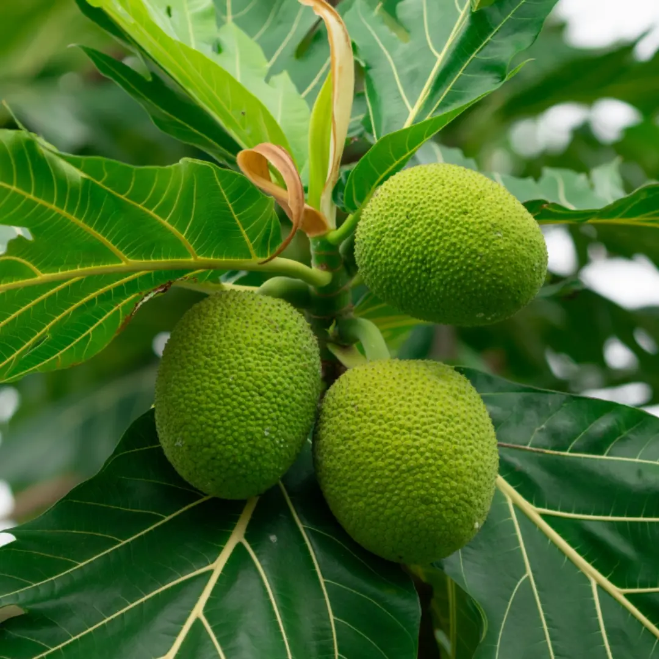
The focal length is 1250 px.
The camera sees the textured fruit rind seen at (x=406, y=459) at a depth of 33.3 in.
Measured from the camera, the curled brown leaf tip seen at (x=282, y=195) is 37.0 in away.
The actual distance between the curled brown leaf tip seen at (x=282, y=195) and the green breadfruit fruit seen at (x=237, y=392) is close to 6.7 in.
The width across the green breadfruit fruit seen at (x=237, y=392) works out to 4.4 in.
